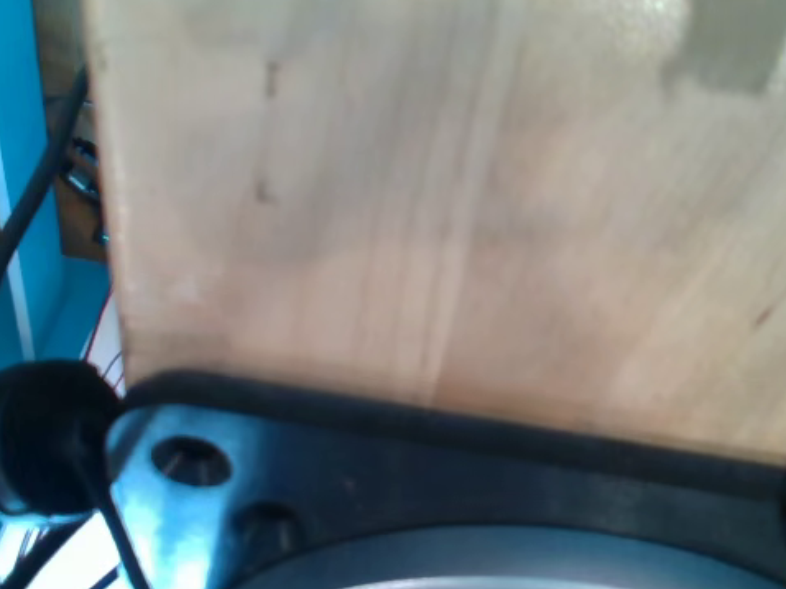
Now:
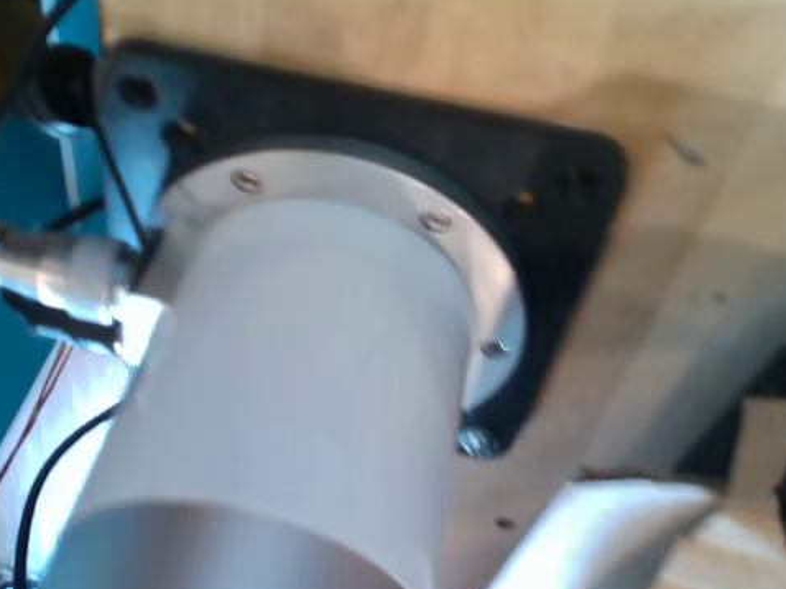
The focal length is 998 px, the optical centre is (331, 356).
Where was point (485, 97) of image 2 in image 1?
out of view
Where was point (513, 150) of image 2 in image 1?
out of view
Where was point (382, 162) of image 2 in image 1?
out of view
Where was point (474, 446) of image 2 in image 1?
out of view
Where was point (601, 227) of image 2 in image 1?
out of view
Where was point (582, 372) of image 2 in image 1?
out of view
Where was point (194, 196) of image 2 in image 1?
out of view
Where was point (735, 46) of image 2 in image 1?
out of view
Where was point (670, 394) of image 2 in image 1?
out of view
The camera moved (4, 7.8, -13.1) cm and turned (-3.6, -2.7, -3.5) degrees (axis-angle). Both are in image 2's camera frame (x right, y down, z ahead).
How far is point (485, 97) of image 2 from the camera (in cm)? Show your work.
In image 1: out of view, so can't triangulate
Estimated depth ≈ 26.3 cm
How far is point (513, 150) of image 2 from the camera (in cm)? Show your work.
In image 1: out of view, so can't triangulate
Estimated depth ≈ 26.8 cm
